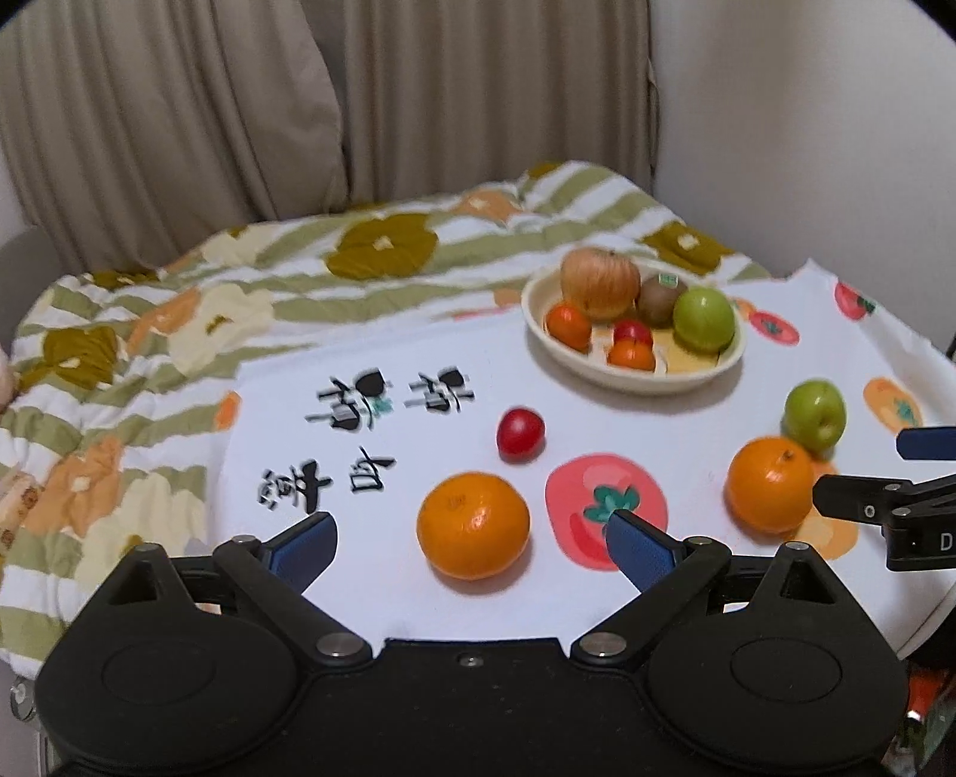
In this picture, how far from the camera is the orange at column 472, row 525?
0.210 meters from the camera.
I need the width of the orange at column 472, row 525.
Something like 0.058 meters.
